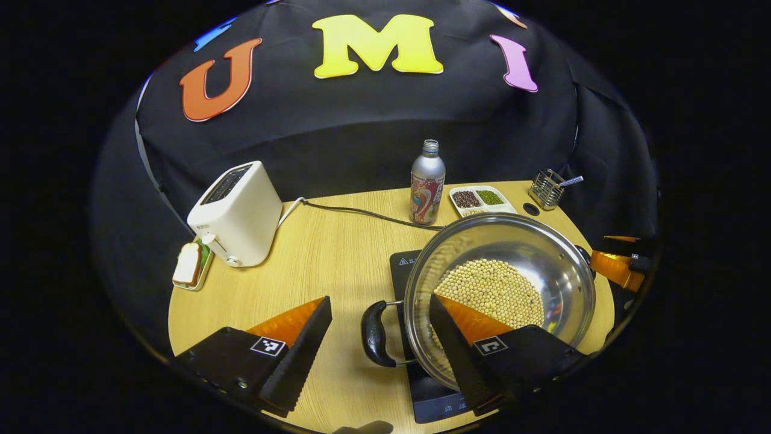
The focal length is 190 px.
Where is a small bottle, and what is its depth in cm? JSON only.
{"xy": [426, 184], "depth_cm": 31.8}
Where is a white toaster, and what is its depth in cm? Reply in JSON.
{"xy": [234, 216], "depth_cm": 25.0}
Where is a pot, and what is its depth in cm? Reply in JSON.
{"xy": [507, 237], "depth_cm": 22.1}
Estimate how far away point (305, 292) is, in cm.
28.7
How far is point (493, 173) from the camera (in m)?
0.584
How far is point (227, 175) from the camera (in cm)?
32.9
